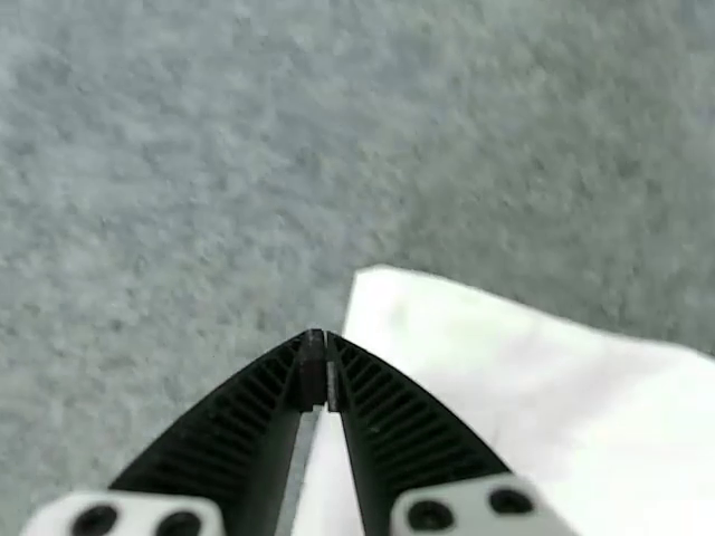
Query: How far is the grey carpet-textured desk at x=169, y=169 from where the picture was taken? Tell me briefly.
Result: 6.6 inches.
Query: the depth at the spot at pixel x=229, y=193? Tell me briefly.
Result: Looks like 6.8 inches.
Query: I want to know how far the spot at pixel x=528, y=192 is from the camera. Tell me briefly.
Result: I'd say 7.1 inches.
